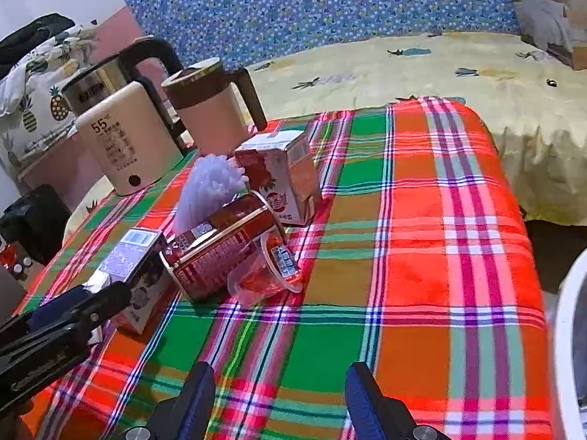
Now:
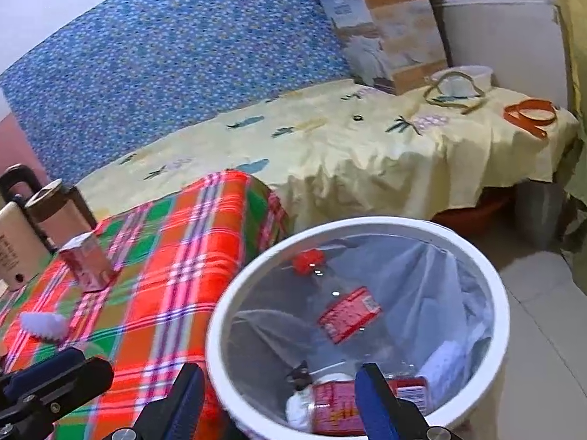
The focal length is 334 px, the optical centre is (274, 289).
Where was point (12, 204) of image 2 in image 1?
[136, 85]
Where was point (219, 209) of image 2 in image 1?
[475, 149]
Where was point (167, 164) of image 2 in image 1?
[322, 77]
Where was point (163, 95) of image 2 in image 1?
[311, 5]
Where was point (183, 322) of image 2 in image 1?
[502, 338]
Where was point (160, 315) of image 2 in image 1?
[454, 310]
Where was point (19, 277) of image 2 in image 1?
[134, 180]
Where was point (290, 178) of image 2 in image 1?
[505, 130]
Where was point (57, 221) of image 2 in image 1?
[206, 112]
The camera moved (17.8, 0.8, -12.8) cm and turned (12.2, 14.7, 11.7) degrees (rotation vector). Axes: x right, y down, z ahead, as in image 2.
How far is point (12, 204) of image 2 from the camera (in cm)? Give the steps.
In image 1: (136, 85)
Lens distortion: too large to triangulate
Estimated depth ≈ 50.9 cm
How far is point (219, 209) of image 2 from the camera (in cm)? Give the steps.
In image 1: (475, 149)
Lens distortion: too large to triangulate
Estimated depth ≈ 46.5 cm
